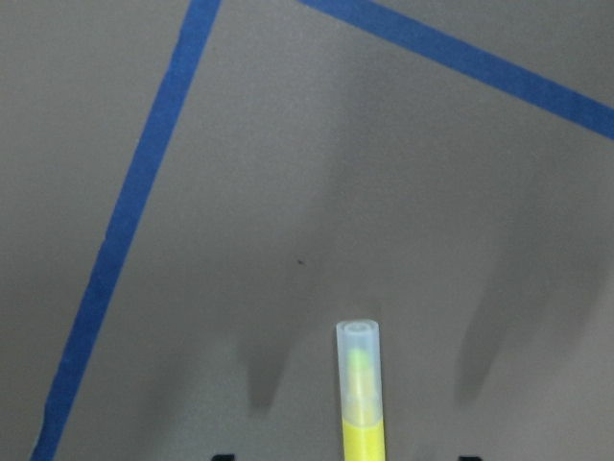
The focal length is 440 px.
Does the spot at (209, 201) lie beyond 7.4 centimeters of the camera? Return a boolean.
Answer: true
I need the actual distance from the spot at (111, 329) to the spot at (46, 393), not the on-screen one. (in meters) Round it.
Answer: 0.04 meters
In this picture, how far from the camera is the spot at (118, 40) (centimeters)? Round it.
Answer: 15 centimeters
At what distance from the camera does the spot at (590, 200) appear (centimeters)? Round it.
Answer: 16 centimeters
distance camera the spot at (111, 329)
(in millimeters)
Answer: 165 millimeters
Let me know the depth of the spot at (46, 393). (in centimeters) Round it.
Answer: 17 centimeters
